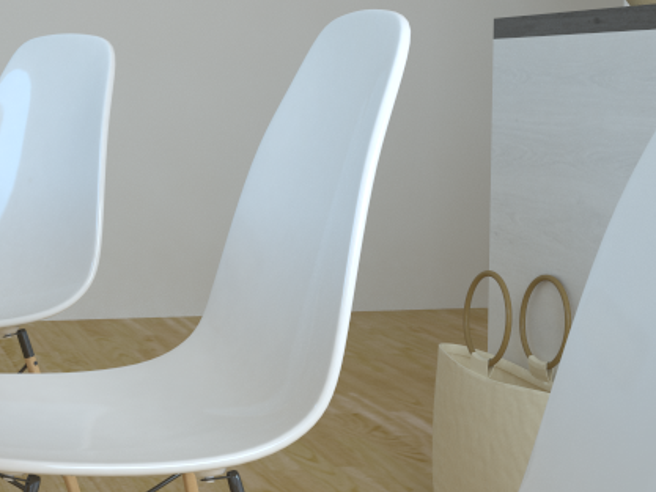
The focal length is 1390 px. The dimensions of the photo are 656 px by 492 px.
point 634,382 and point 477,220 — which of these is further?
point 477,220

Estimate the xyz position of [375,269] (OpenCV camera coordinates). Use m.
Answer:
(0.17, 0.08, 5.13)

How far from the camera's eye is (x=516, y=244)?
2668 millimetres

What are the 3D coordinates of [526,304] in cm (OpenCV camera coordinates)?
(36, 10, 262)

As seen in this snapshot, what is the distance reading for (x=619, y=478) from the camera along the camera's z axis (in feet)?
2.81

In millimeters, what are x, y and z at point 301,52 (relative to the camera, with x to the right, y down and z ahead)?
(-93, -686, 4936)

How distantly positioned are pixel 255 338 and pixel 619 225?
2.42 feet

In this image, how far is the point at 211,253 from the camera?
4905 millimetres

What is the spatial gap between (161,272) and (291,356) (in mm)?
3402

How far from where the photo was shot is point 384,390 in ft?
12.6

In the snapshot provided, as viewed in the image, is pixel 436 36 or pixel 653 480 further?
pixel 436 36

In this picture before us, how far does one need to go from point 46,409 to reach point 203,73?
133 inches

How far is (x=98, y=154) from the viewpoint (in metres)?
2.15

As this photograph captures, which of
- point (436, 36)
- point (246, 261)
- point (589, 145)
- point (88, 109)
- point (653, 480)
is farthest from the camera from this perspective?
point (436, 36)

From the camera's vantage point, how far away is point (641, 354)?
867 mm

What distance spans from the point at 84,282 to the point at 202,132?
9.11ft

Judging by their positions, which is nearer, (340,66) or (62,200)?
(340,66)

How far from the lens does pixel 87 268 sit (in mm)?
2118

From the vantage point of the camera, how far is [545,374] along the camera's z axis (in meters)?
2.54

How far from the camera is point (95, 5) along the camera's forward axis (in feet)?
15.3

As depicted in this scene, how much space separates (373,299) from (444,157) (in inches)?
22.8

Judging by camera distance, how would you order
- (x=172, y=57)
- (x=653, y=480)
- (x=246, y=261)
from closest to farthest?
1. (x=653, y=480)
2. (x=246, y=261)
3. (x=172, y=57)

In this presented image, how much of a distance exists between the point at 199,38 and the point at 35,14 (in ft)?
1.91
